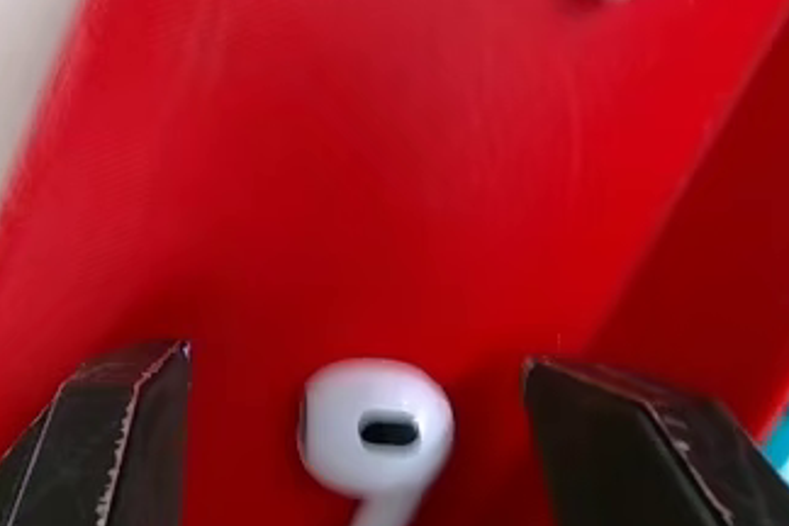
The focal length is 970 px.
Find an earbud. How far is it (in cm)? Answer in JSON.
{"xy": [378, 427], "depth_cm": 10.7}
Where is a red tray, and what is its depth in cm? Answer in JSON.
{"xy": [349, 122], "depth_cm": 10.1}
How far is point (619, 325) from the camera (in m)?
0.108
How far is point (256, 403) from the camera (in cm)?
10.8
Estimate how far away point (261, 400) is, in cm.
10.8
